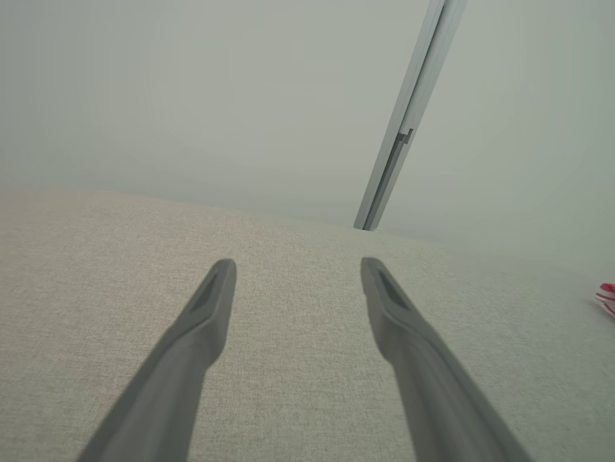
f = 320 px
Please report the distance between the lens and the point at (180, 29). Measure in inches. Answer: It's 21.6 in away.
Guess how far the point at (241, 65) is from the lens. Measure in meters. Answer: About 0.595 m from the camera.
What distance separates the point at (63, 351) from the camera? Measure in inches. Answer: Approximately 7.9 in.
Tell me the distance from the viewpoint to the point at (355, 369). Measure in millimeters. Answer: About 239 mm from the camera.
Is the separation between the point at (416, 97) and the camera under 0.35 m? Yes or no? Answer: No.
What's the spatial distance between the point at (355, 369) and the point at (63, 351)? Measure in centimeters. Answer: I get 20.1 cm.
